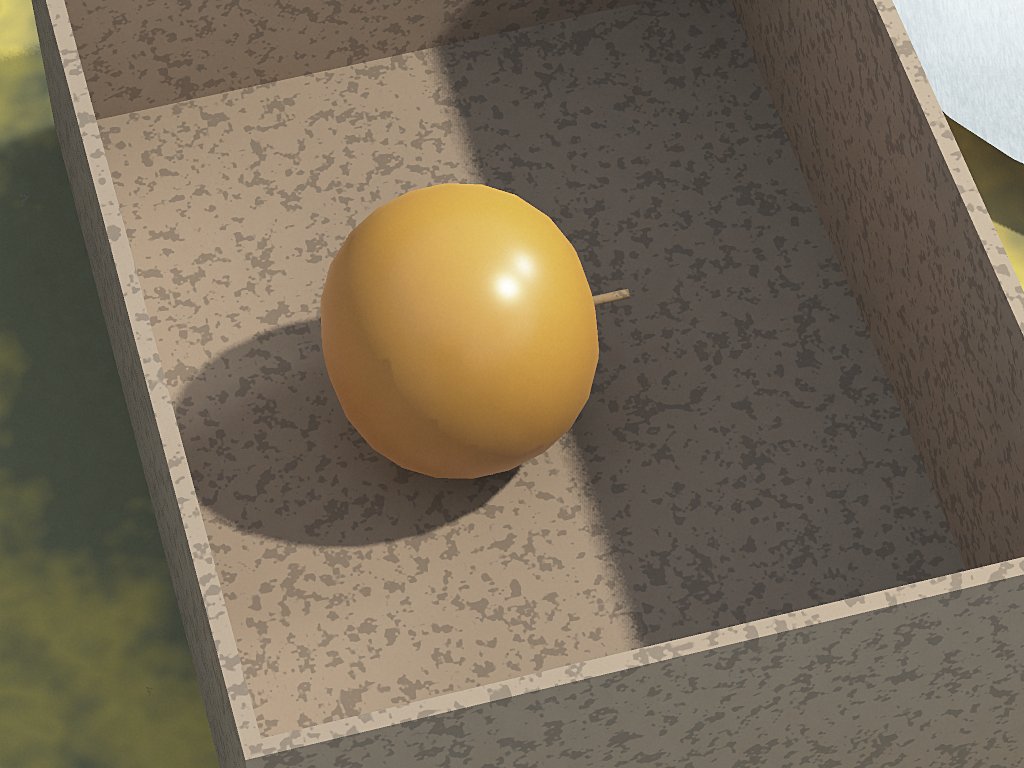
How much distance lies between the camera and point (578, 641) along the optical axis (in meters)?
0.981

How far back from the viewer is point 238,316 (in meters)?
1.050

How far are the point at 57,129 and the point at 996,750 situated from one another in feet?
1.112

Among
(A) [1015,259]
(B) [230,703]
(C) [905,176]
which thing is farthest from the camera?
(A) [1015,259]

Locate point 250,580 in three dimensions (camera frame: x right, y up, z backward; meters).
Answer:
(-0.067, -0.050, -0.996)

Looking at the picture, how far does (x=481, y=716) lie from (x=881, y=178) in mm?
220

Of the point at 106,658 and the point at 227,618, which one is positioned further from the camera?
the point at 106,658

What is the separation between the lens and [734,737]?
0.867 m

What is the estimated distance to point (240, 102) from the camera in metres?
1.098

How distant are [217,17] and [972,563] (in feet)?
0.864

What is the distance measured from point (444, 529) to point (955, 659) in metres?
0.181

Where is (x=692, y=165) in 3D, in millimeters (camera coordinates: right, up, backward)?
(50, 60, -1078)

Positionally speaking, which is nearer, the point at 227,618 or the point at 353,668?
the point at 227,618

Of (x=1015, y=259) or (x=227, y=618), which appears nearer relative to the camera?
(x=227, y=618)

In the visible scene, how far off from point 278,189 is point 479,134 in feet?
0.192

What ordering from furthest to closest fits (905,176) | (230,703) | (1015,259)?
(1015,259), (905,176), (230,703)

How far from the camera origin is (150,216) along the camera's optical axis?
1.072m

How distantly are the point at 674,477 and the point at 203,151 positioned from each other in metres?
0.173

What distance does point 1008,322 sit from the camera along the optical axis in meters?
0.898

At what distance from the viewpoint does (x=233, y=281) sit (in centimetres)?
105.7

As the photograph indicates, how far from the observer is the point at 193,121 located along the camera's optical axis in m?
1.094

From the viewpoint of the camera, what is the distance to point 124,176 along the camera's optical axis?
3.549 feet

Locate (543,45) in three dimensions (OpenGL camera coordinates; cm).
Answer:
(0.9, 9.6, -110.7)
